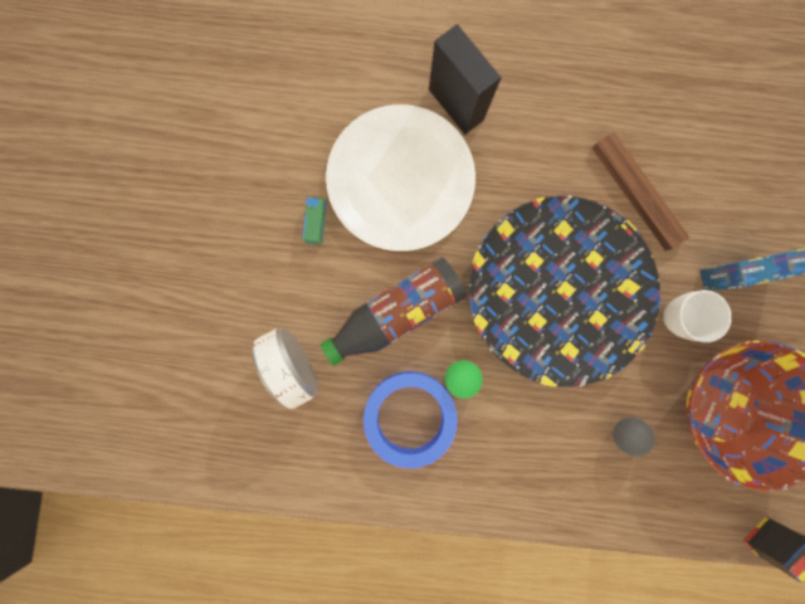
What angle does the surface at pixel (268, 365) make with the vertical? 78 degrees
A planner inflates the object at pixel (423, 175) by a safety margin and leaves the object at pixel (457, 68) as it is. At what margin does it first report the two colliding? 0.9 cm
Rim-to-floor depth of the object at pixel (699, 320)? 4.1 cm
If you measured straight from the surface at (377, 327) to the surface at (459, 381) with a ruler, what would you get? 10.8 cm
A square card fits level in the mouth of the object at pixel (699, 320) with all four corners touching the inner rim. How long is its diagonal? 5.4 cm
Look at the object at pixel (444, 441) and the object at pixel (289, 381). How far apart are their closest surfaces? 5.7 cm
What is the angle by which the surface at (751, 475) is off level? 61 degrees
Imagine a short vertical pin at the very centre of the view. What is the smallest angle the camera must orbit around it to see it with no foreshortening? 87 degrees
